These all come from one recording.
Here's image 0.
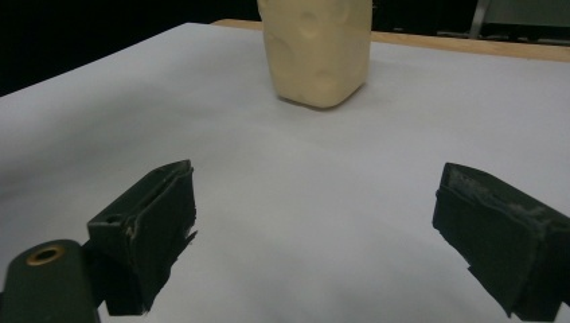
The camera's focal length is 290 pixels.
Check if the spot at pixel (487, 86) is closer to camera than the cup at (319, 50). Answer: no
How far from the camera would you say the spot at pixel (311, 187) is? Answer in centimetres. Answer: about 21.2 cm
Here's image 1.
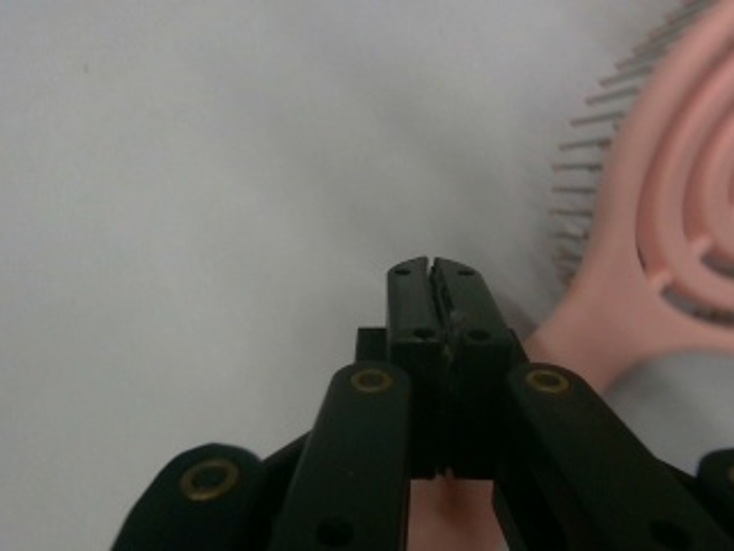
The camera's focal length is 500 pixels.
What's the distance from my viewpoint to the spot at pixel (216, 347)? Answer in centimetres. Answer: about 12.5 cm
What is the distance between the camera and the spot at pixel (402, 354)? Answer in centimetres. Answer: about 7.7 cm
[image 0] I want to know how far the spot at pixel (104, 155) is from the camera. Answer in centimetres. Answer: about 28.1 cm
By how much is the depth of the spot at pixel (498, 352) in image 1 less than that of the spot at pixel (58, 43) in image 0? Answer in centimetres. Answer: 49.7 cm
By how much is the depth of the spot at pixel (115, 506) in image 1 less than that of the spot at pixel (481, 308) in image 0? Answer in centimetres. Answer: 2.2 cm
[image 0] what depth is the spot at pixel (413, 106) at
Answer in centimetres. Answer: about 27.1 cm
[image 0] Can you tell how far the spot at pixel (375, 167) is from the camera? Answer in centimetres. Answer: about 21.8 cm
